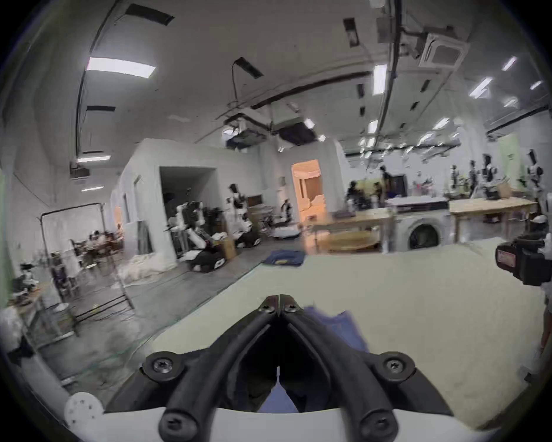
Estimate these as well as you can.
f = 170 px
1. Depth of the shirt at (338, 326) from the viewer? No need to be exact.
18 inches.
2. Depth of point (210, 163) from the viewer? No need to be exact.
180 inches.
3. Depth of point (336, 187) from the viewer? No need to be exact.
235 inches.
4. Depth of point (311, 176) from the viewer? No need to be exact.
254 inches.
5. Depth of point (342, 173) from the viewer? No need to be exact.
238 inches.
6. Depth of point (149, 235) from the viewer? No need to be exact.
125 inches.
